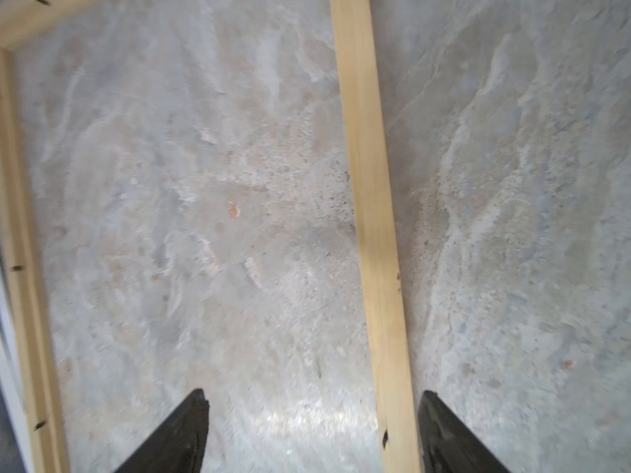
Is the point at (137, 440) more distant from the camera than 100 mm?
Yes.
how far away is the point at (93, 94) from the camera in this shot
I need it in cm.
Somewhere near 22.6 cm.
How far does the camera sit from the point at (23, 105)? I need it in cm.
Roughly 25.5 cm from the viewpoint.
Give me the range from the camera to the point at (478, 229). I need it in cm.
It's roughly 13.9 cm from the lens.
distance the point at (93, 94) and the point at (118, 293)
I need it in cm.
Around 15.5 cm, point to point.
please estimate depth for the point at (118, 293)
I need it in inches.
I'd say 8.7 in.
